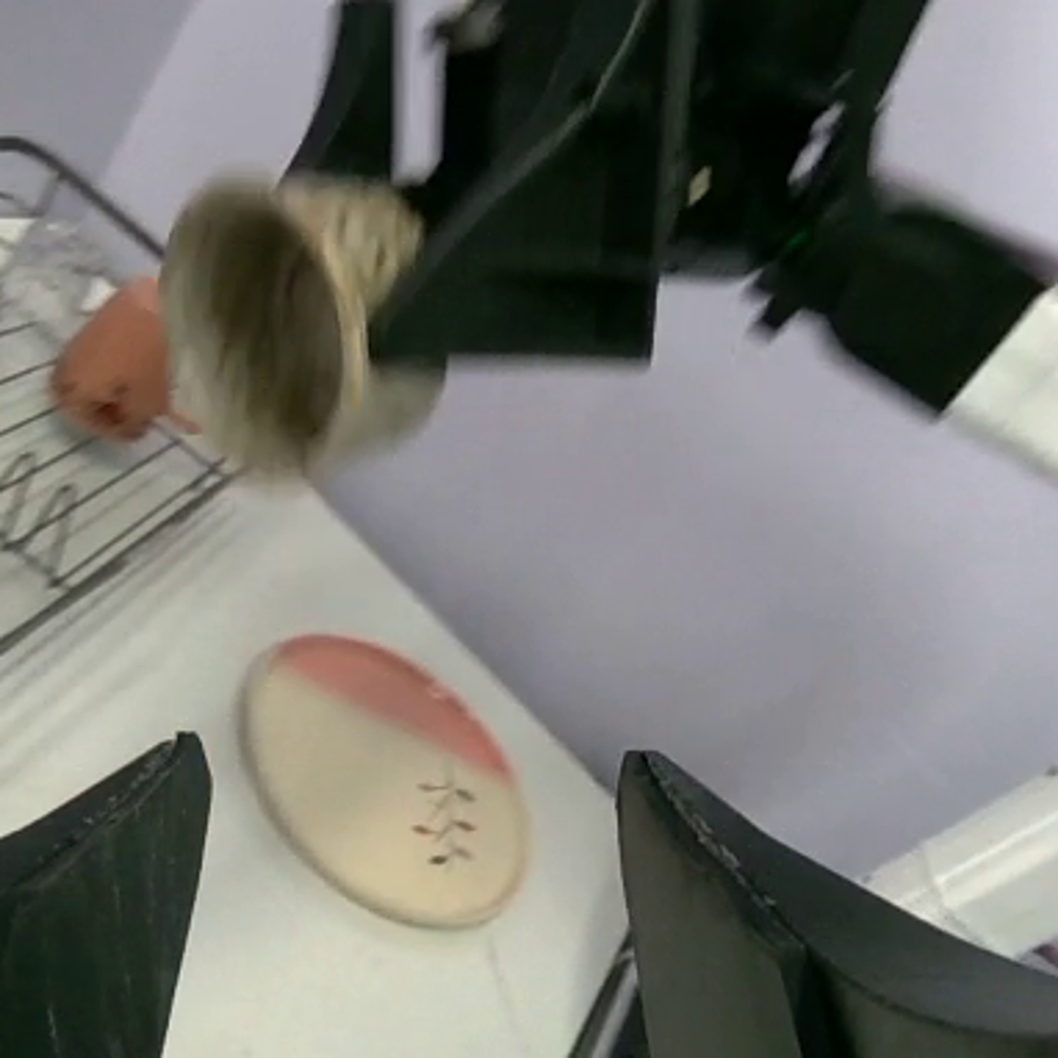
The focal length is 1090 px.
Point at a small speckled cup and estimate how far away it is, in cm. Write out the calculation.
Location: (275, 270)
Endpoints: (281, 183), (318, 466)
Size in the image = √((318 − 281)² + (466 − 183)²) = 285 px
True size ≈ 6.4 cm
Depth = focal length × true size ÷ size in the image = 1090 × 6.4 ÷ 285 = 24.5 cm
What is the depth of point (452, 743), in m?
0.727
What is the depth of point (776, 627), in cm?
78.7
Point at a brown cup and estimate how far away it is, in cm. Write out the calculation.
Location: (109, 380)
Endpoints: (98, 312), (132, 441)
Size in the image = √((132 − 98)² + (441 − 312)²) = 133 px
True size ≈ 8.2 cm
Depth = focal length × true size ÷ size in the image = 1090 × 8.2 ÷ 133 = 67.2 cm
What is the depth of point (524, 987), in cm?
62.9
